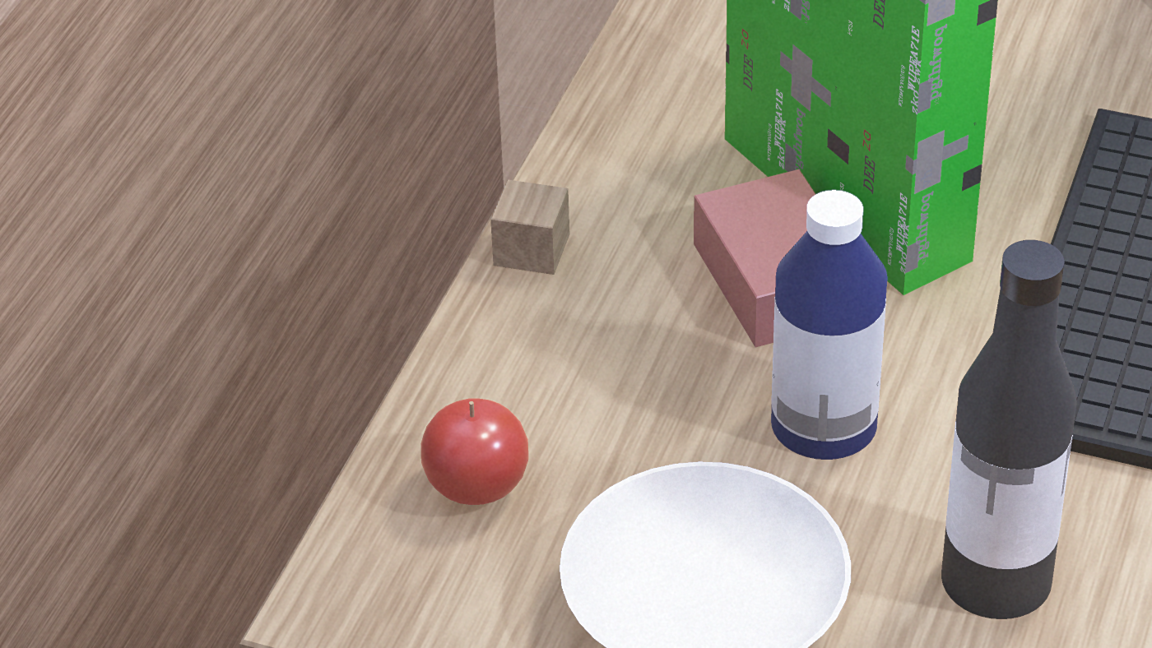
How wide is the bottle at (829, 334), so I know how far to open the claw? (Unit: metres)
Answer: Approximately 0.06 meters.
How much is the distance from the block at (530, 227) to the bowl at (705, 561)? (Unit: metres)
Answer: Approximately 0.27 meters.
